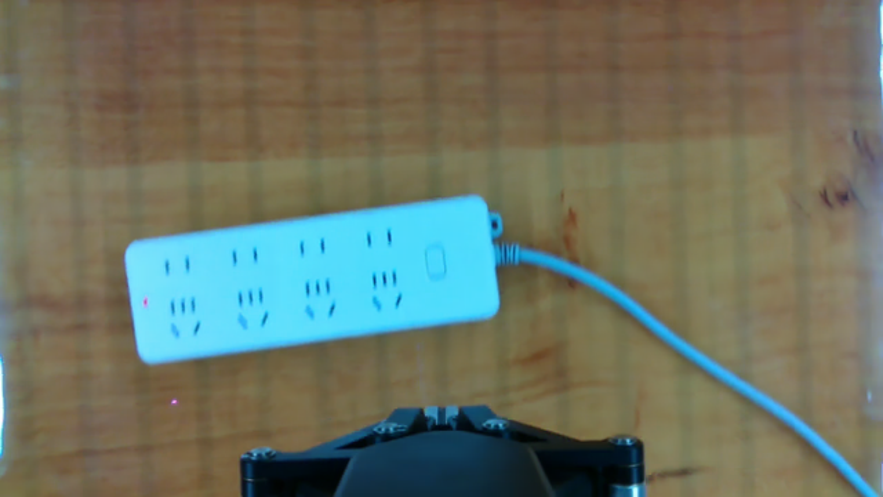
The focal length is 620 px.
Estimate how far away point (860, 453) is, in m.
0.413
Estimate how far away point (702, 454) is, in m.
0.413
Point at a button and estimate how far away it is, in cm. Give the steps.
Pixel: (439, 260)
Edge pixels: (435, 243), (435, 279)
Size in pixels = 279 - 243 = 36 px
True size ≈ 2.2 cm
Depth = focal length · true size / size in pixels = 620 · 2.2 / 36 = 37.9 cm
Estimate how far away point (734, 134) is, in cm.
41.2
